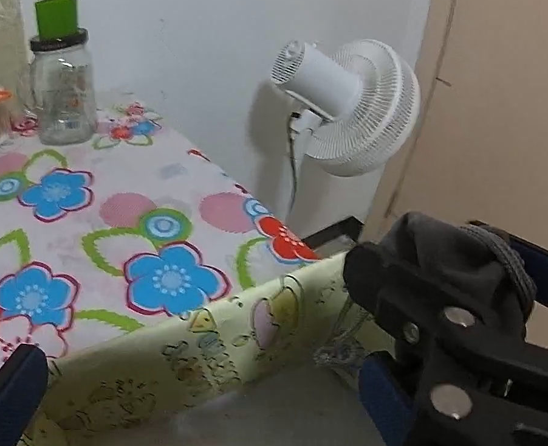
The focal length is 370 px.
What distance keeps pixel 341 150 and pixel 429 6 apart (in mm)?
656

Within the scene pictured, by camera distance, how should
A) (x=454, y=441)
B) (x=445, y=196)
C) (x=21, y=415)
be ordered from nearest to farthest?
(x=454, y=441)
(x=21, y=415)
(x=445, y=196)

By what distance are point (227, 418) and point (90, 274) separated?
0.160 m

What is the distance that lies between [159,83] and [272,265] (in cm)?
44.5

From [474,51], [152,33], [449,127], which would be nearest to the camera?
[152,33]

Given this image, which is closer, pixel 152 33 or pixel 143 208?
pixel 143 208

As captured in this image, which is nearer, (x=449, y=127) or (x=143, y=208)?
(x=143, y=208)

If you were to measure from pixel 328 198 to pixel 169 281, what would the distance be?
3.316 ft

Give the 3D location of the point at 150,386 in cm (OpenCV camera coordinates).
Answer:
(-5.3, 7.3, 14.9)

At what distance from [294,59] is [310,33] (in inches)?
8.64

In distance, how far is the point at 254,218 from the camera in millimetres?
360

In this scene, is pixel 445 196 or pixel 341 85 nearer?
pixel 341 85

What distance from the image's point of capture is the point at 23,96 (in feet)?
1.452

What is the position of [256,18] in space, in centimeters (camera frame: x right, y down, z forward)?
(-1.8, -39.5, 65.0)

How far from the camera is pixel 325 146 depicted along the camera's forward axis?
69.4cm

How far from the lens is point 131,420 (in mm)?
160

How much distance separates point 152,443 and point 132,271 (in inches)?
5.72

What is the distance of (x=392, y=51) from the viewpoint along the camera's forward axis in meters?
0.628

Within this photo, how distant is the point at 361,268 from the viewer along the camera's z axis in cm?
10.9

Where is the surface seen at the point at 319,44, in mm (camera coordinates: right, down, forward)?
(119, -409, 794)

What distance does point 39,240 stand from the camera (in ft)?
0.934

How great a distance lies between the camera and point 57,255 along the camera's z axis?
0.276 m

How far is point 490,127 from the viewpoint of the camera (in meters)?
0.908
